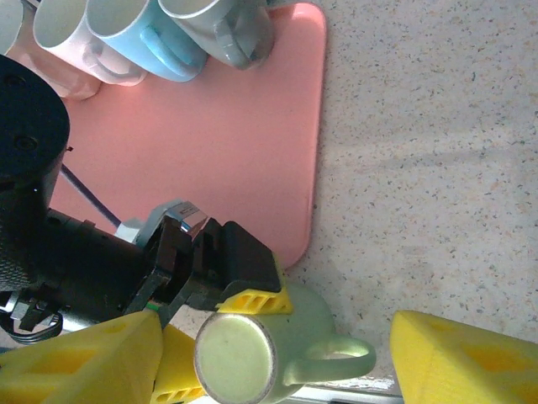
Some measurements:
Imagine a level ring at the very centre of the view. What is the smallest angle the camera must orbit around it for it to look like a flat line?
65 degrees

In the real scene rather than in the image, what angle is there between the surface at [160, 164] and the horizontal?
0 degrees

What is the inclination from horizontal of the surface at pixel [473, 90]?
0 degrees

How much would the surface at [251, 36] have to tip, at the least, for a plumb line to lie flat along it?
3 degrees

